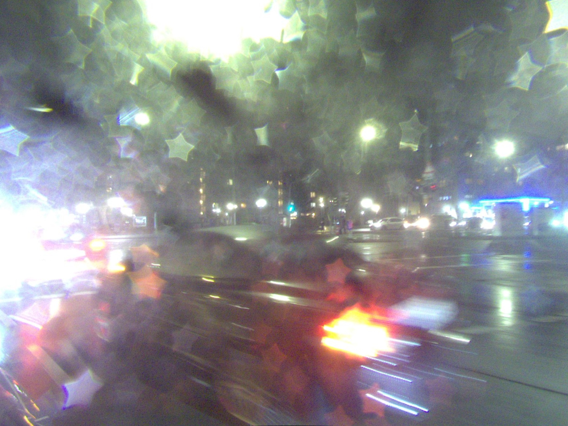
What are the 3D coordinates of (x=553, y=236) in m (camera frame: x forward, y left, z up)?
(21.10, -16.43, -1.38)

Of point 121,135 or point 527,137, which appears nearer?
point 121,135

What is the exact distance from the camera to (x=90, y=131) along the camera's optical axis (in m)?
45.4

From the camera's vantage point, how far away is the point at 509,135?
7569cm

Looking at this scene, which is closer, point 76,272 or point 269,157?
point 76,272

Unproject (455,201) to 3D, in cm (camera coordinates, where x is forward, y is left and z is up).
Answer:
(7041, -3468, 231)

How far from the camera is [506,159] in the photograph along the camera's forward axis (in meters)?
76.6

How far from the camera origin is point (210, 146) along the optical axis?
76983 mm

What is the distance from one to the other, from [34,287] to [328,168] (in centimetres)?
6967

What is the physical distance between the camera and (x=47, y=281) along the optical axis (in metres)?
7.57

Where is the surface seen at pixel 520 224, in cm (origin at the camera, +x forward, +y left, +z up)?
(2120, -1444, -68)

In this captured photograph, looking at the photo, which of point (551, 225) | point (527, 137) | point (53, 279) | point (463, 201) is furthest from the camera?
point (527, 137)

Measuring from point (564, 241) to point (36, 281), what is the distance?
2264 cm

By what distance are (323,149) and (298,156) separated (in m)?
5.75

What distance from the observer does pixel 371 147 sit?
64.6 metres

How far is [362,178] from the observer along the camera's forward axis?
60496 mm

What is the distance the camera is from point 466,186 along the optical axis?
232 ft

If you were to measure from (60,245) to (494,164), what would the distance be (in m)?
83.5

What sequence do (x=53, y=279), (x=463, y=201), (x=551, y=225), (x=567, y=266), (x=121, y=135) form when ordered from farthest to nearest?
(x=463, y=201) → (x=121, y=135) → (x=551, y=225) → (x=567, y=266) → (x=53, y=279)

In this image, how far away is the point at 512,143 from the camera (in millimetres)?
76232

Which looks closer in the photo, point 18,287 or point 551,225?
point 18,287

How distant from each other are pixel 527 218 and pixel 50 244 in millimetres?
24264

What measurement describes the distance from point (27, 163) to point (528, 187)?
303 ft
